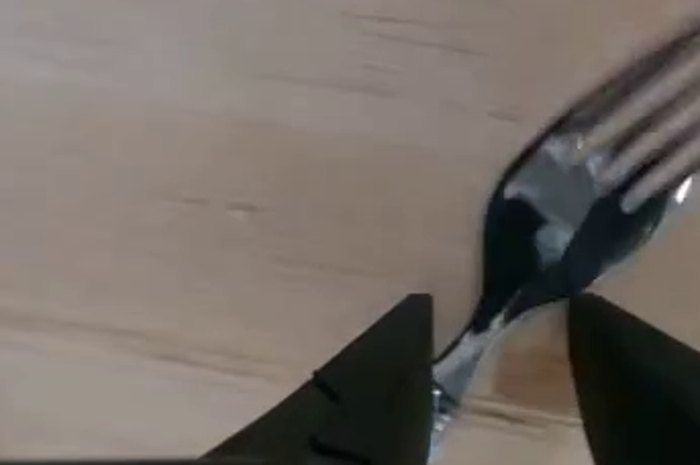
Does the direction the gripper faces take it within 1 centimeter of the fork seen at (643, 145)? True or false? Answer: false
